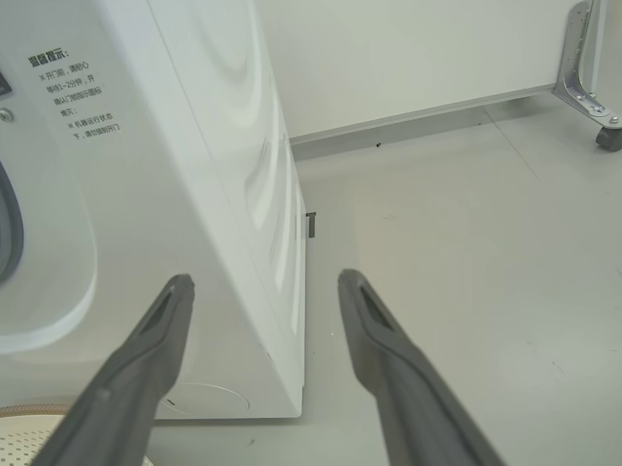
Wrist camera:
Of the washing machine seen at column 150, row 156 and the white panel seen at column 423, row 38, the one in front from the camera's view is the washing machine.
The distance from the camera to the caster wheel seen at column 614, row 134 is 77.2 cm.
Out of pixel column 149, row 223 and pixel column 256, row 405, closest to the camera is pixel column 149, row 223.
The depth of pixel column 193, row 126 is 24.8 cm.
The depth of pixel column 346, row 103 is 86.8 cm.
